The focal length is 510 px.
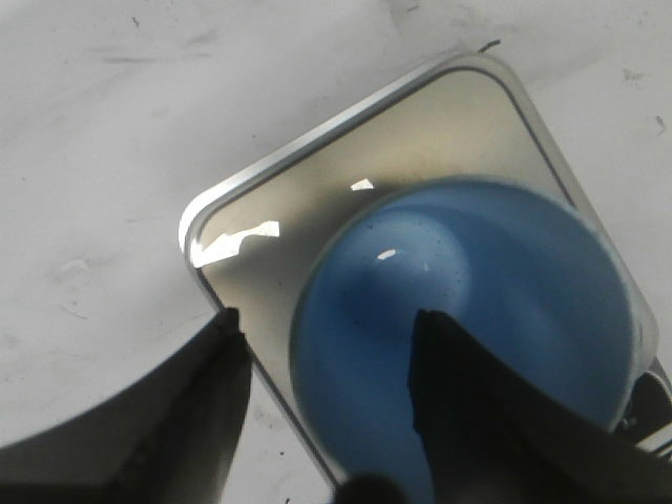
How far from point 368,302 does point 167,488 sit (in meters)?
0.118

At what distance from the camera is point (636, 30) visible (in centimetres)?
23.1

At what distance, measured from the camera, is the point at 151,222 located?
22.2 cm

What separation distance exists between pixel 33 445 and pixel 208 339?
4.1cm

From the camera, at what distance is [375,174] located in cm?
18.9

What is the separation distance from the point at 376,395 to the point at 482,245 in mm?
63

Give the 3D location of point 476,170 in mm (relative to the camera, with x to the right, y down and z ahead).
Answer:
(52, -22, 193)

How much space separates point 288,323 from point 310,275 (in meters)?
0.020

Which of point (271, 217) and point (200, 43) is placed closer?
point (271, 217)

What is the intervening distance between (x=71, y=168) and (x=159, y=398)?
0.557 ft

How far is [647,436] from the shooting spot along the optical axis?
0.221 m

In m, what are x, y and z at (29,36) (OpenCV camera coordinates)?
(-0.127, -0.080, 0.215)

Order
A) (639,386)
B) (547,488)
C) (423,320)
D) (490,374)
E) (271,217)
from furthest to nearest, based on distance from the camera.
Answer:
(639,386) > (271,217) > (423,320) > (490,374) > (547,488)

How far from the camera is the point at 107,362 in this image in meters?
0.225

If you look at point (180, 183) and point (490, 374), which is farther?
point (180, 183)

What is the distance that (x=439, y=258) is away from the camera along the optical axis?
0.621ft

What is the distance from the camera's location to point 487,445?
3.36 inches

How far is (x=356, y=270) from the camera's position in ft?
0.623

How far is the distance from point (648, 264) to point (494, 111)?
112mm

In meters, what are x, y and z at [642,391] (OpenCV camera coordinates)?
(0.129, 0.068, 0.219)

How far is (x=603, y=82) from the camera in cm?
23.1

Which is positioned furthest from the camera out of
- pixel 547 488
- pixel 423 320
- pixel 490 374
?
pixel 423 320
